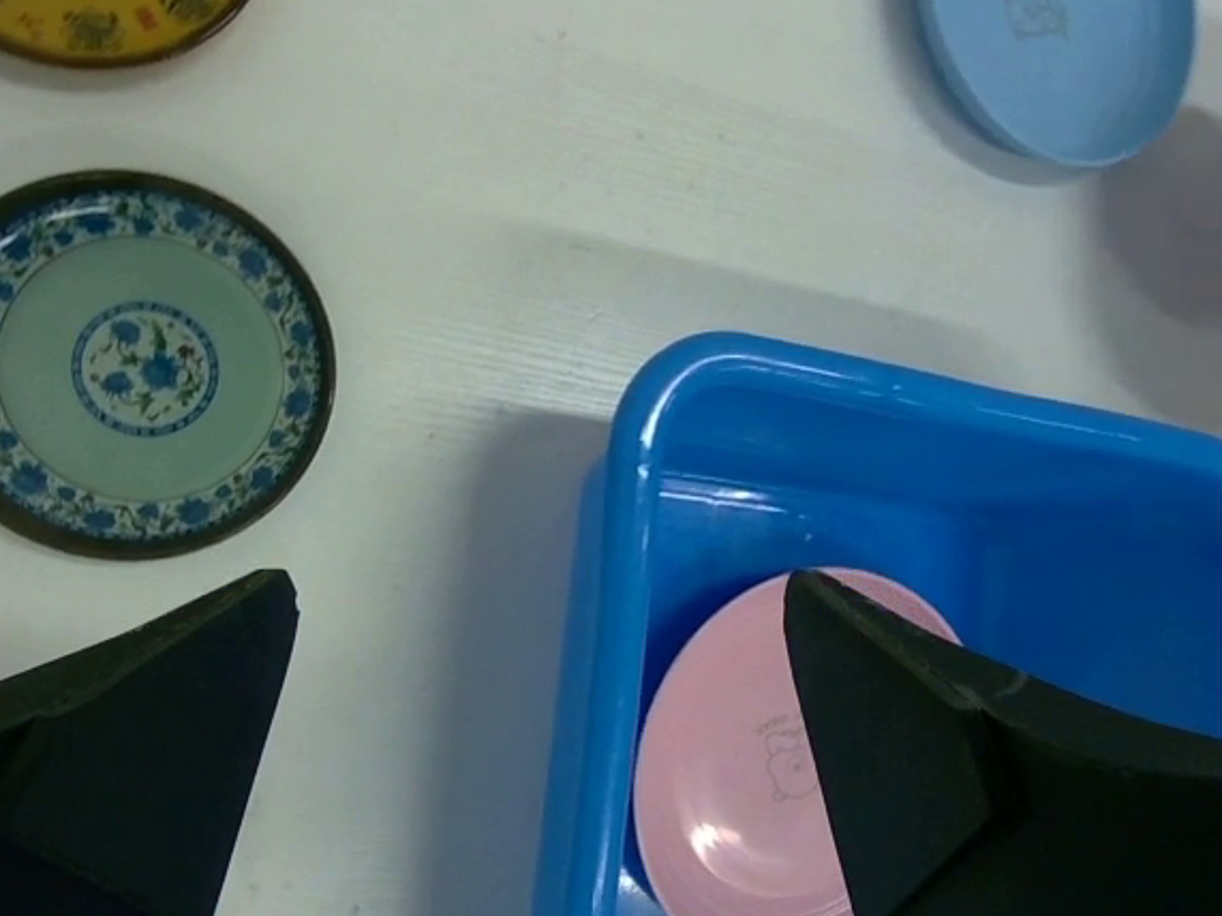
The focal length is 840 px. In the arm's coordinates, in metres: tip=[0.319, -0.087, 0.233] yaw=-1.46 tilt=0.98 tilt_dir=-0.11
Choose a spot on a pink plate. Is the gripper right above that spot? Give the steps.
Pink plate: at (732, 827)
Where the gripper would land: (404, 560)
Error right in the image ≈ 0.158 m
Error up in the image ≈ -0.130 m
Image right, in the arm's axes = (cos(yaw), sin(yaw)) = (cos(-1.46), sin(-1.46)) = (0.111, -0.994)
Image up, in the arm's axes = (-sin(yaw), cos(yaw)) = (0.994, 0.111)
Move = error right · image right + error up · image up = 0.158 · (0.111, -0.994) + (-0.130) · (0.994, 0.111) = (-0.112, -0.171) m
Goal = tip + move = (0.319, -0.087) + (-0.112, -0.171) = (0.207, -0.258) m
Distance to move = √((-0.112)² + (-0.171)²) = 0.204 m
Lined up (within 0.02 m)? 0.204 ≥ 0.02, so no
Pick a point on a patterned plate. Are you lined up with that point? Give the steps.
Patterned plate: at (118, 360)
Where the gripper would land: (404, 560)
Error right in the image ≈ -0.113 m
Error up in the image ≈ 0.080 m
Image right, in the arm's axes = (cos(yaw), sin(yaw)) = (cos(-1.46), sin(-1.46)) = (0.111, -0.994)
Image up, in the arm's axes = (-sin(yaw), cos(yaw)) = (0.994, 0.111)
Move = error right · image right + error up · image up = -0.113 · (0.111, -0.994) + 0.080 · (0.994, 0.111) = (0.067, 0.121) m
Goal = tip + move = (0.319, -0.087) + (0.067, 0.121) = (0.386, 0.034) m
Distance to move = √(0.067² + 0.121²) = 0.138 m
Lined up (within 0.02 m)? 0.138 ≥ 0.02, so no
